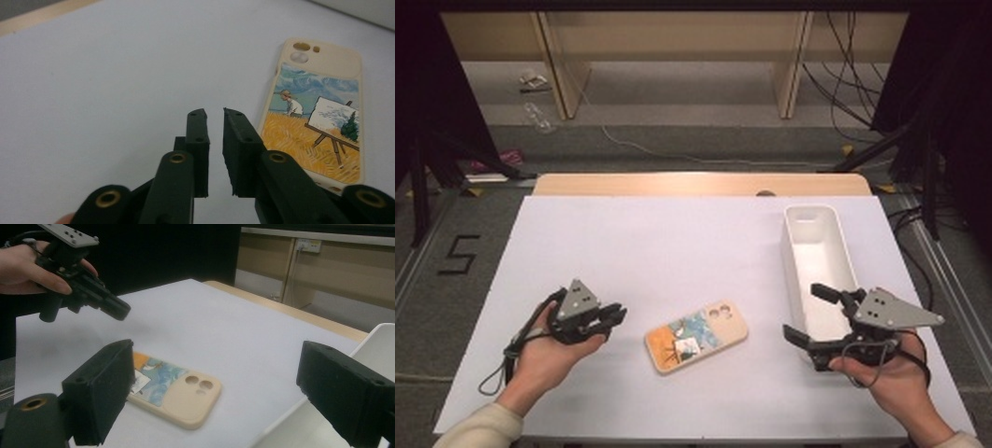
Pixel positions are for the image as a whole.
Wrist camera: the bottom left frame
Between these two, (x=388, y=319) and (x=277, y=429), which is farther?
(x=388, y=319)

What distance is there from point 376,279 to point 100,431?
1.717m

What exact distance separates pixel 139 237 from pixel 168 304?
2.053 feet

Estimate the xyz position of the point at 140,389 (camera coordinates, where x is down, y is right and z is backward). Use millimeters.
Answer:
(71, -76, -269)

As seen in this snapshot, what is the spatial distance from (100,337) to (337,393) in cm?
40.1

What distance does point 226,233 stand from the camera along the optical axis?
1397 millimetres

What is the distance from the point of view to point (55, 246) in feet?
0.904

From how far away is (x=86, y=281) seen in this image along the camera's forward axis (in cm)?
32.4

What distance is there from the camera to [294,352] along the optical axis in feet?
1.152

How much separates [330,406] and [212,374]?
0.229 metres

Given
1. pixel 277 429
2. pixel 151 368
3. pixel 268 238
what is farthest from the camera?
pixel 268 238

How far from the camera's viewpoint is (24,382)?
0.290 meters

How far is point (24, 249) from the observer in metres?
0.283

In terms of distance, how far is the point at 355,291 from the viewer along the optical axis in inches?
54.22

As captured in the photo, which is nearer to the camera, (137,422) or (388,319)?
(137,422)

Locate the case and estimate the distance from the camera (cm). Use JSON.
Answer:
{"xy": [174, 389], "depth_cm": 27.0}

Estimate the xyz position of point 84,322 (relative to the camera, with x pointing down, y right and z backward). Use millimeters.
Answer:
(-30, -251, -447)

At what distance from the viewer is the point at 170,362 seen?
1.071ft
